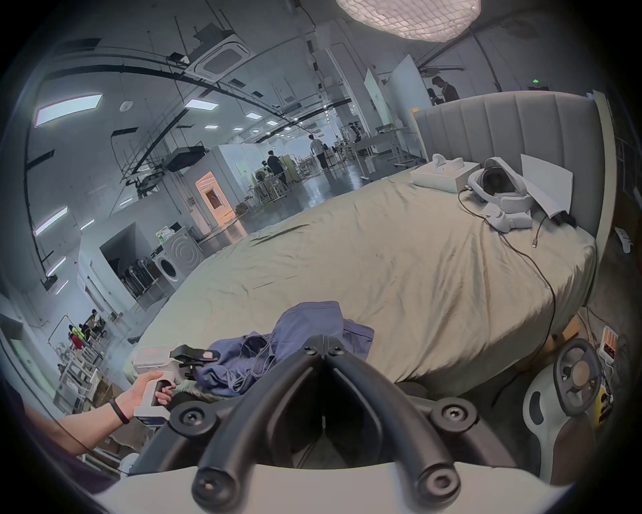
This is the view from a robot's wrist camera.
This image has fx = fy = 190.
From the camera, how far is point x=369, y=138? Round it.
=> 279 cm.
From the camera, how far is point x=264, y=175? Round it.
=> 627 cm.
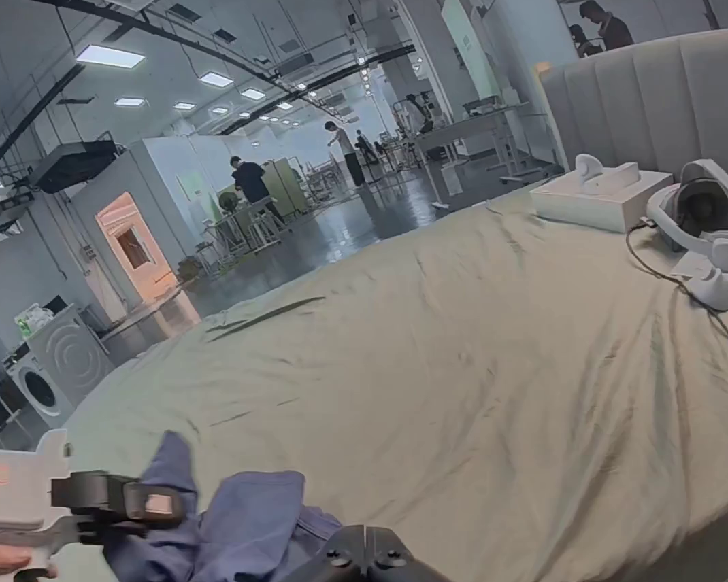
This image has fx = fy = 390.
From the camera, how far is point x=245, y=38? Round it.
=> 661 cm.
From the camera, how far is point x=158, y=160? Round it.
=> 654 cm.
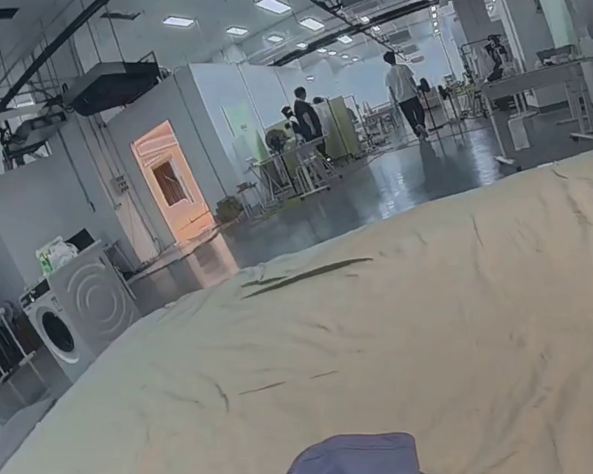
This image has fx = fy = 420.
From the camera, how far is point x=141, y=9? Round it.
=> 684 cm.
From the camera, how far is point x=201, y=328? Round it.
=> 108 cm.
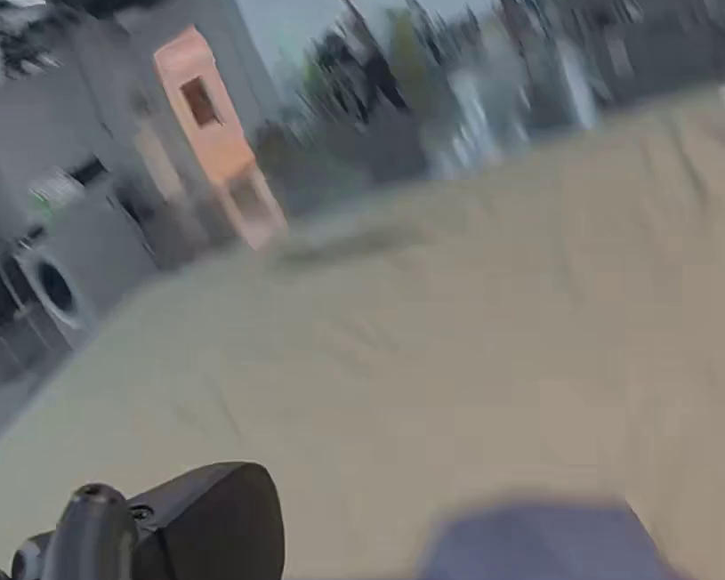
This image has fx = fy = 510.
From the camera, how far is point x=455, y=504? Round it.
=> 39 cm.
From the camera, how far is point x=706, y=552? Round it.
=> 24 cm.
